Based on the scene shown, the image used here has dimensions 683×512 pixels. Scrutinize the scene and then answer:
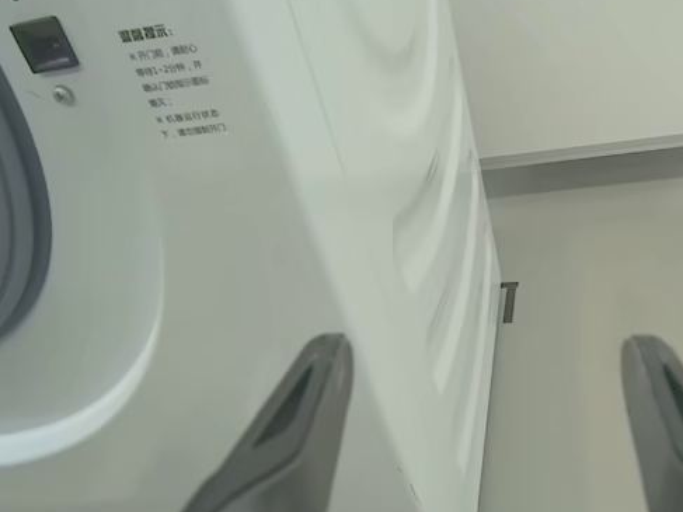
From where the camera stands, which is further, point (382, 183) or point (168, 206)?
point (382, 183)

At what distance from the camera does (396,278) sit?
1.409 ft

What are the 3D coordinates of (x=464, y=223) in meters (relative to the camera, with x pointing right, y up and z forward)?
(0.122, 0.031, 0.692)

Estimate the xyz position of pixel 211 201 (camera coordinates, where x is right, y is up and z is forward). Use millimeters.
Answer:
(-58, 23, 330)

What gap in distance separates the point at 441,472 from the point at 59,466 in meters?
0.257

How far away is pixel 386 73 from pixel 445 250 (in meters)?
0.174

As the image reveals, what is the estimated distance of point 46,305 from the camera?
16.60 inches

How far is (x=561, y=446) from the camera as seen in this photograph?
25.69 inches

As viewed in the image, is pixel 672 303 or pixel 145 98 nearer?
pixel 145 98

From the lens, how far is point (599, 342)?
0.774 meters

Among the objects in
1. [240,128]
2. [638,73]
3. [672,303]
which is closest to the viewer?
[240,128]

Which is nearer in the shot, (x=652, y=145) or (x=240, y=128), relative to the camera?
(x=240, y=128)

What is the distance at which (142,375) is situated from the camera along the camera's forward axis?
0.403 meters

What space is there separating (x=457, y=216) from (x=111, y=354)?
1.133 ft

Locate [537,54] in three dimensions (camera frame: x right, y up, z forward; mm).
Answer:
(276, 285, 986)

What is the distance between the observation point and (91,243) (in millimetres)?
385

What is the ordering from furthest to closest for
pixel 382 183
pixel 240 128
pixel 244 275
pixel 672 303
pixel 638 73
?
pixel 638 73 > pixel 672 303 > pixel 382 183 > pixel 244 275 > pixel 240 128

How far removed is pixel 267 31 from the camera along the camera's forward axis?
1.000ft

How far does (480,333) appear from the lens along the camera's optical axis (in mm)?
711

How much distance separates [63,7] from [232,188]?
3.78 inches

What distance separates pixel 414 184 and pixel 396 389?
0.172 m

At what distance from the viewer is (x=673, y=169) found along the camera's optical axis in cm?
109.1

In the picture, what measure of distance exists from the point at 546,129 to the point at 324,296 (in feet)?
2.612
